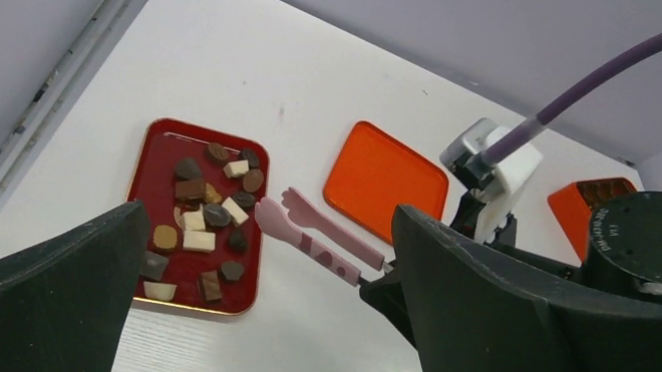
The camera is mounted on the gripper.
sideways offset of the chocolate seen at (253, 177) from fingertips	left 4.0 cm
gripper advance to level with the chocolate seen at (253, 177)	26.5 cm
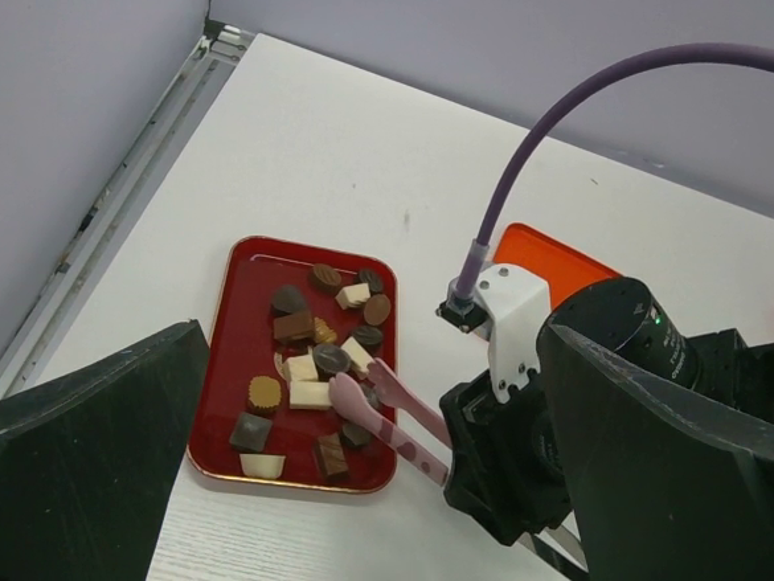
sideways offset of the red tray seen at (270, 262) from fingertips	left 12.1 cm
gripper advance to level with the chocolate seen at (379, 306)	24.4 cm
